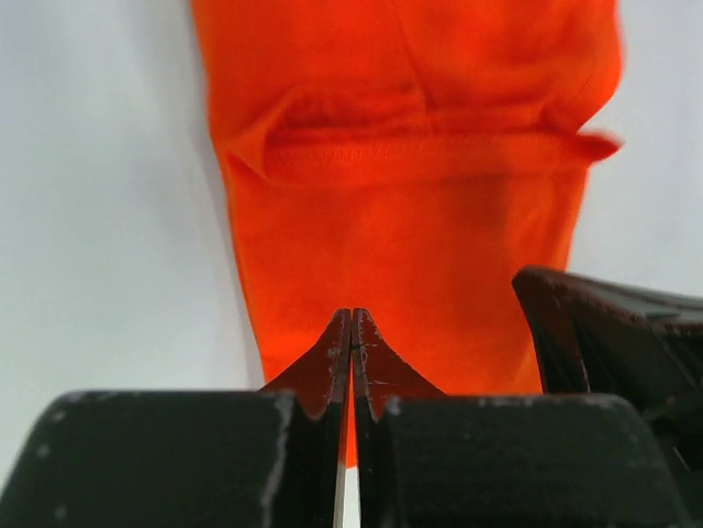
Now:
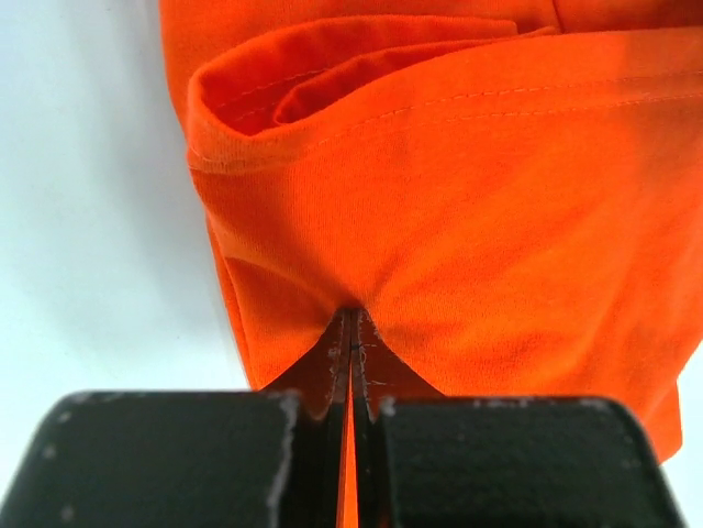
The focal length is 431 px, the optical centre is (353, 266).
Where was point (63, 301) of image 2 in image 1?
[147, 257]
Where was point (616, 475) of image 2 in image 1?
on the gripper
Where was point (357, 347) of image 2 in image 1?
on the gripper
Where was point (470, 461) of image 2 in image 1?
on the gripper
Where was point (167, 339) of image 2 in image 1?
[206, 286]
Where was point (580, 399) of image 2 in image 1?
on the gripper
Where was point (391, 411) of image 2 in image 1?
on the gripper
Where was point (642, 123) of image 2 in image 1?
[484, 153]
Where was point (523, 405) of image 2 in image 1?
on the gripper
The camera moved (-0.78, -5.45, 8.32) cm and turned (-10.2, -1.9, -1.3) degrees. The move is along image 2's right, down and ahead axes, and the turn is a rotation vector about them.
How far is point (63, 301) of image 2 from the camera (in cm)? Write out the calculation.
Same point in image 1: (147, 257)
Lens distortion: small
Without the rotation = (147, 257) rotated by (10.2, 1.9, 1.3) degrees = (161, 175)
Shift in y = 175 − 301 = -126 px
Pixels from centre = 175 − 266 = -91 px
Depth = (focal length × move down − pixels from centre × move ahead) ÷ shift = (431 × (-5.45) − (-91) × 8.32) ÷ (-126) = (-2348.95 − (-757.12)) ÷ (-126) = -1591.83 ÷ (-126) = 12.6 cm
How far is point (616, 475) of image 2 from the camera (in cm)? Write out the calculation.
Same point in image 1: it moves with the camera, so can't triangulate
Depth by eye ≈ 3.1 cm
